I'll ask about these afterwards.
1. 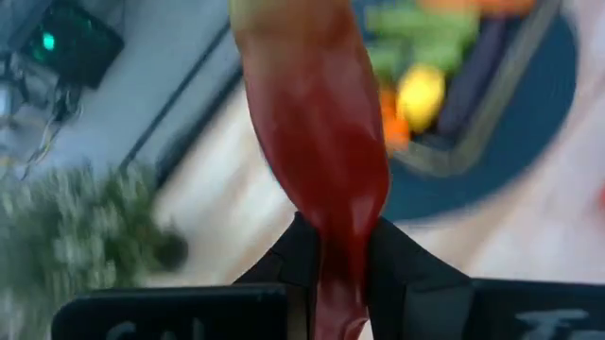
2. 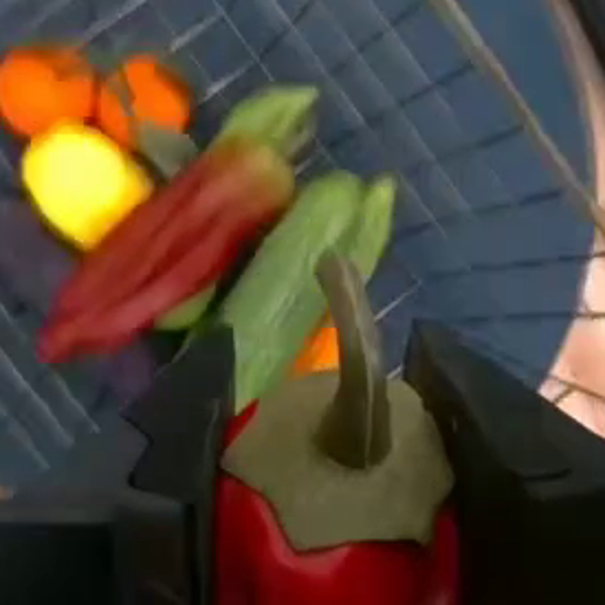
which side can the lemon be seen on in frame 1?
Right.
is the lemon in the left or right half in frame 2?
Left.
